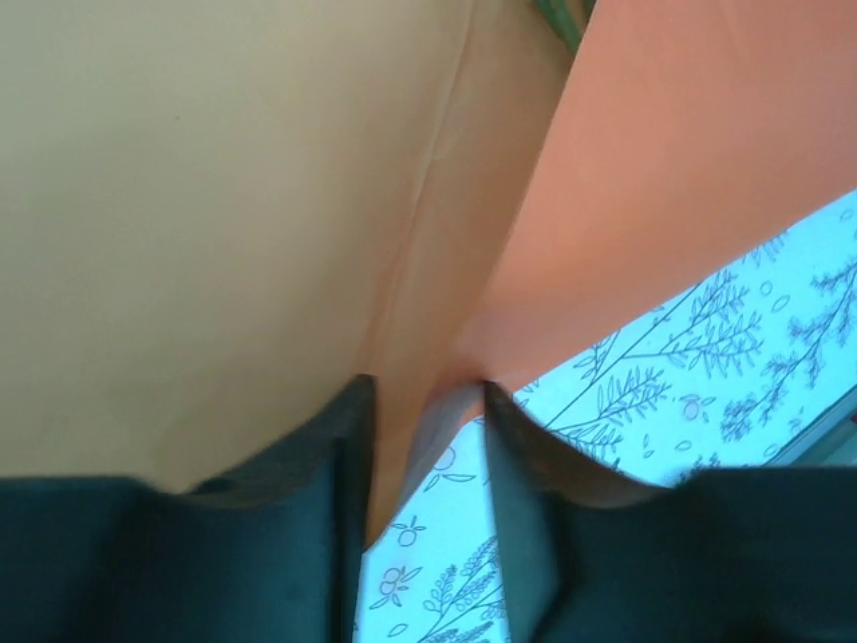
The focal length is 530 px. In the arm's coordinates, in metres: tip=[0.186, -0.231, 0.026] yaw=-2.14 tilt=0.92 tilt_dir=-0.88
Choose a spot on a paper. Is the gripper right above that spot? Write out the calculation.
Paper: at (201, 201)
Going straight down, the gripper lands at: (413, 383)
Error right in the image ≈ -0.060 m
Error up in the image ≈ 0.051 m
Image right, in the arm's axes = (cos(yaw), sin(yaw)) = (cos(-2.14), sin(-2.14)) = (-0.539, -0.842)
Image up, in the arm's axes = (-sin(yaw), cos(yaw)) = (0.842, -0.539)
Move = error right × image right + error up × image up = -0.060 × (-0.539, -0.842) + 0.051 × (0.842, -0.539) = (0.075, 0.023) m
New position = tip + move = (0.186, -0.231) + (0.075, 0.023) = (0.261, -0.208) m
Length of the move = √(0.075² + 0.023²) = 0.078 m
Lined up (within 0.02 m)? 0.078 ≥ 0.02, so no
